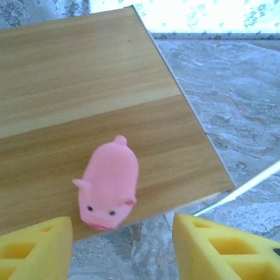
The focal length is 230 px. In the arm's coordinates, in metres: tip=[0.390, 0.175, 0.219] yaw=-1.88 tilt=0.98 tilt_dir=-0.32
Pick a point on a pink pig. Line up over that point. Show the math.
Pink pig: pixel (108, 186)
Where the gripper would land: (123, 258)
Error right in the picture ~ -0.008 m
Error up in the picture ~ 0.021 m
Picture right, in the arm's axes = (cos(yaw), sin(yaw)) = (cos(-1.88), sin(-1.88)) = (-0.304, -0.953)
Picture up, in the arm's axes = (-sin(yaw), cos(yaw)) = (0.953, -0.304)
Move = error right * picture right + error up * picture up = -0.008 * (-0.304, -0.953) + 0.021 * (0.953, -0.304) = (0.022, 0.001) m
Goal = tip + move = (0.390, 0.175) + (0.022, 0.001) = (0.412, 0.176) m
Length of the move = sqrt(0.022**2 + 0.001**2) = 0.022 m
Lined up already (within 0.02 m)? 0.022 >= 0.02, so no
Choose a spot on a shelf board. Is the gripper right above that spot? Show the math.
Shelf board: pixel (50, 87)
Where the gripper would land: (123, 258)
Error right in the picture ~ -0.055 m
Error up in the picture ~ 0.109 m
Picture right, in the arm's axes = (cos(yaw), sin(yaw)) = (cos(-1.88), sin(-1.88)) = (-0.304, -0.953)
Picture up, in the arm's axes = (-sin(yaw), cos(yaw)) = (0.953, -0.304)
Move = error right * picture right + error up * picture up = -0.055 * (-0.304, -0.953) + 0.109 * (0.953, -0.304) = (0.121, 0.019) m
Goal = tip + move = (0.390, 0.175) + (0.121, 0.019) = (0.511, 0.194) m
Length of the move = sqrt(0.121**2 + 0.019**2) = 0.122 m
Lined up (within 0.02 m)? 0.122 >= 0.02, so no
